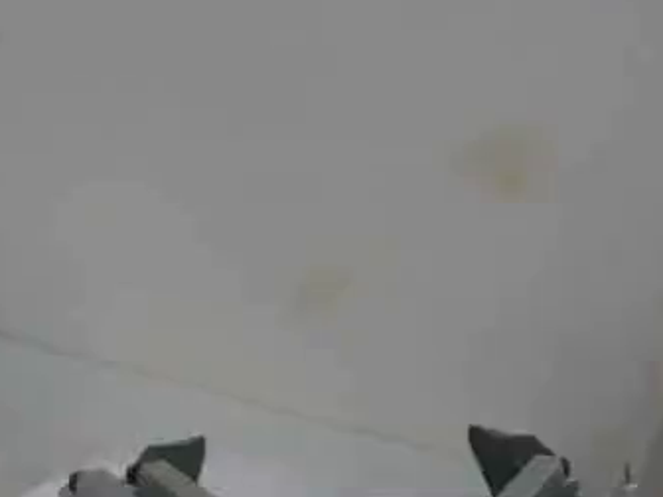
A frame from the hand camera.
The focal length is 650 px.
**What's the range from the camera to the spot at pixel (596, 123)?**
It's 0.654 m away.

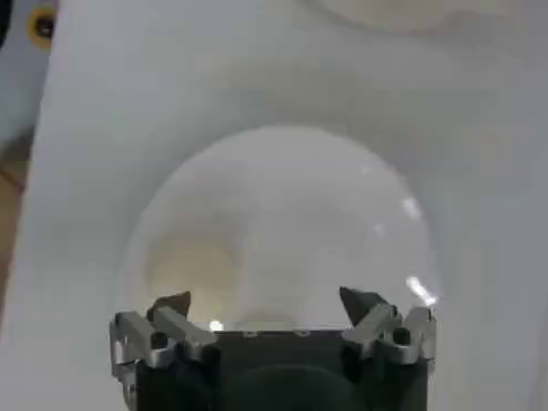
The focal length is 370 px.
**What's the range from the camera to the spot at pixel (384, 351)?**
It's 0.130 m away.

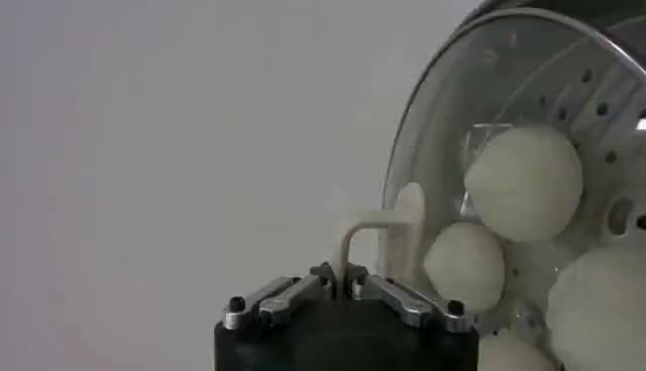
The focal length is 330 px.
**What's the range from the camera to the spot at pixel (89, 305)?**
It's 0.504 m away.

